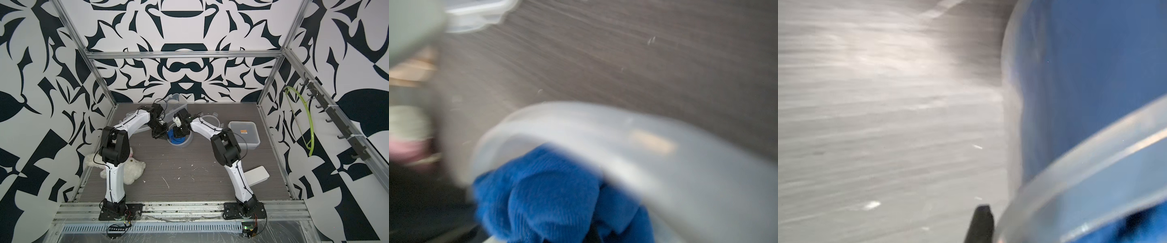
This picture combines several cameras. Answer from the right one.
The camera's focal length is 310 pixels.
Operator: How far back from the lens is point [843, 199]? Tell me briefly.
Robot: Somewhere near 0.168 m.
Operator: How far back from the lens is point [913, 150]? Tell me briefly.
Robot: Somewhere near 0.160 m.
Operator: How far back from the lens is point [982, 60]? Tell me briefly.
Robot: Somewhere near 0.134 m.
Operator: How far back from the lens is point [821, 179]? Tell me briefly.
Robot: Somewhere near 0.153 m.
Operator: How far back from the lens is point [937, 135]? Tell me briefly.
Robot: Somewhere near 0.158 m.
Operator: How far back from the lens is point [878, 123]? Tell me briefly.
Robot: Somewhere near 0.141 m.
Operator: Give me the depth of point [816, 68]. Tell me briefly.
Robot: Approximately 0.113 m.
Operator: How far does point [843, 199] sit from point [821, 179]? Tell me briefly.
Robot: Roughly 0.020 m in a straight line.
